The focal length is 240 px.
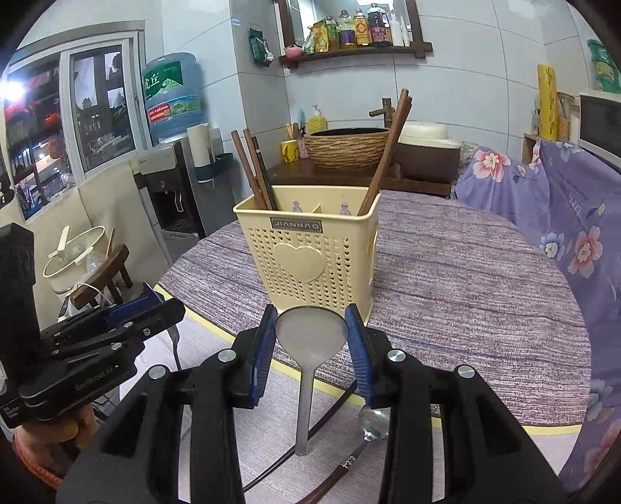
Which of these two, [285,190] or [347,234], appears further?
[285,190]

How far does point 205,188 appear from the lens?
36.22 inches

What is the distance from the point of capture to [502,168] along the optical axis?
0.534 meters

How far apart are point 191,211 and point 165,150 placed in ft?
0.935

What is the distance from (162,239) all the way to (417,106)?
1429 mm

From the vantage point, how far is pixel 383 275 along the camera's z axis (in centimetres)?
34.8

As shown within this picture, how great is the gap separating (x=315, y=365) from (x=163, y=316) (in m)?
0.105

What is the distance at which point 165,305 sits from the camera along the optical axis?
0.460ft

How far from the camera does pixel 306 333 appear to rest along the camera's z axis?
0.117m

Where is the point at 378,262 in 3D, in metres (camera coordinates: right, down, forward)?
(0.108, 0.019, 0.376)

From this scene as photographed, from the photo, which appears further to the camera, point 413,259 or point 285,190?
point 413,259

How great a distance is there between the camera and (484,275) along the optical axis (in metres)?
0.304

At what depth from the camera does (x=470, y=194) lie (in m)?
0.618

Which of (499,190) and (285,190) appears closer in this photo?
(285,190)

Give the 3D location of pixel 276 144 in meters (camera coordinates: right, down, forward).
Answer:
(-0.173, -0.529, 1.100)

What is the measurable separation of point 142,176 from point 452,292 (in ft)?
4.021

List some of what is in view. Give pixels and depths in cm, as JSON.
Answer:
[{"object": "pale grey spoon", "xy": [305, 403], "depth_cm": 10.0}, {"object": "purple striped cloth", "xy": [465, 279], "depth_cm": 30.5}, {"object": "cream perforated utensil holder", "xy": [310, 255], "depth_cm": 22.5}]

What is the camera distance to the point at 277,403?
204mm
